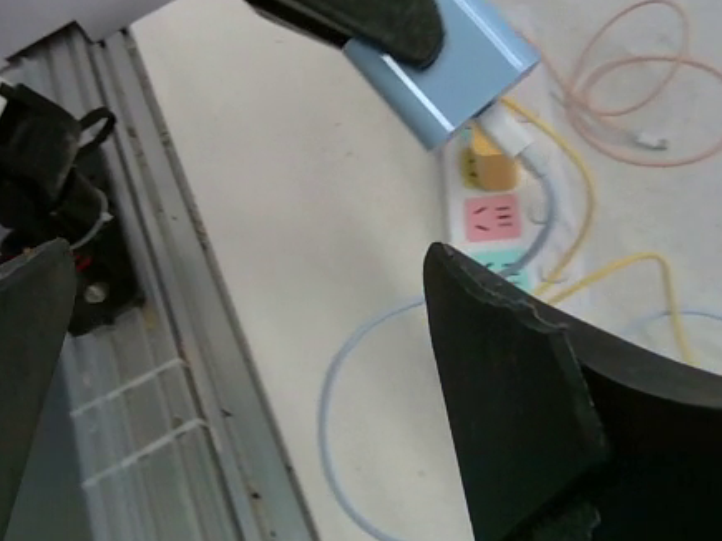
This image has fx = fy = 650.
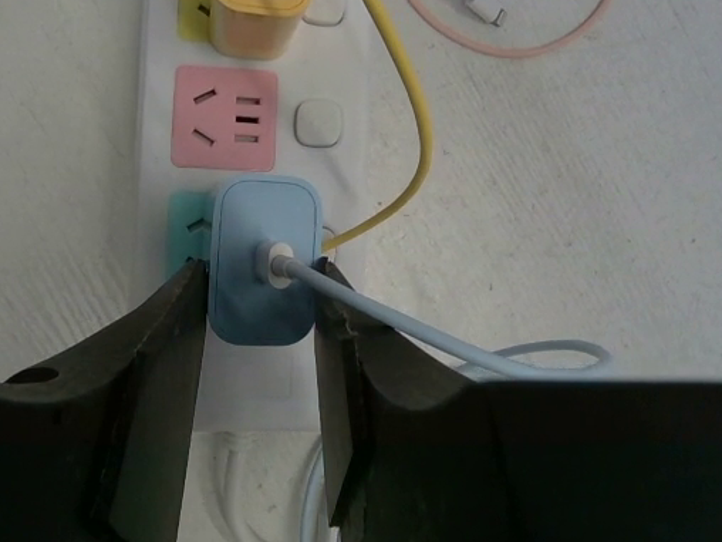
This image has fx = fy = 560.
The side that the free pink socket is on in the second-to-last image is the right.
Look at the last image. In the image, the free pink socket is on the left.
